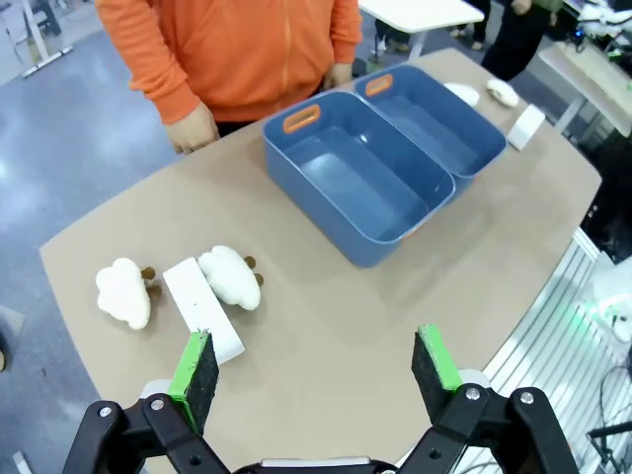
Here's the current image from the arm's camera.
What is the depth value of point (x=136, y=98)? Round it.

74 inches

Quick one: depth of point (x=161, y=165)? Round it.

65 inches

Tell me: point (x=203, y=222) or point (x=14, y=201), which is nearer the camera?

Point (x=203, y=222)

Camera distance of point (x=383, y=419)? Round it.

17 inches

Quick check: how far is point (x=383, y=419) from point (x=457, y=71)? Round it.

35 inches

